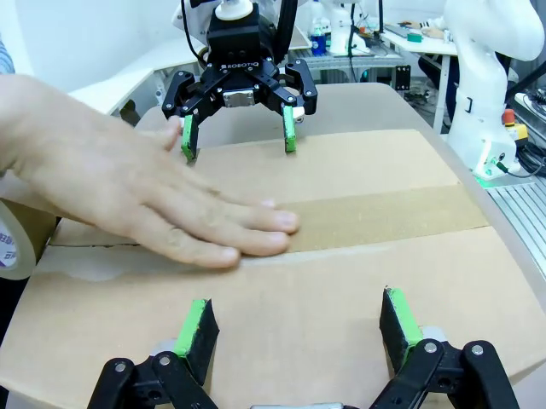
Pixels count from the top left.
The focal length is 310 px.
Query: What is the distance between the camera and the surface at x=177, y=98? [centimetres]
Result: 26.9 cm
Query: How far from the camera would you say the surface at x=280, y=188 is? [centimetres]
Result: 23.7 cm
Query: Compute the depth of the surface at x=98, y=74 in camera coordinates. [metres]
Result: 1.902 m
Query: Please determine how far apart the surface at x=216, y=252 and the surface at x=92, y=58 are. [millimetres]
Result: 2461 mm
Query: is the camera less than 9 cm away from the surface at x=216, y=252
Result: No
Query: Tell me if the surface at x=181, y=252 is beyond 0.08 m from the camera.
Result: Yes
